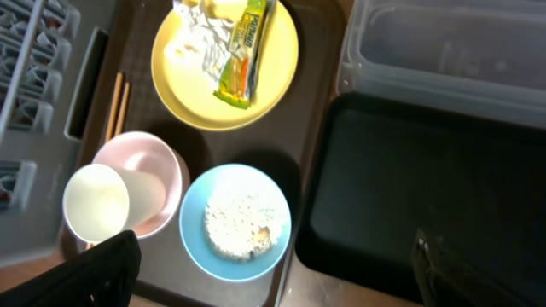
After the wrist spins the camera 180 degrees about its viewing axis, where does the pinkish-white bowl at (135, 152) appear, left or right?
Right.
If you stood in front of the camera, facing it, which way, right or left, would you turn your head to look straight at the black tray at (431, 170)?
Left.
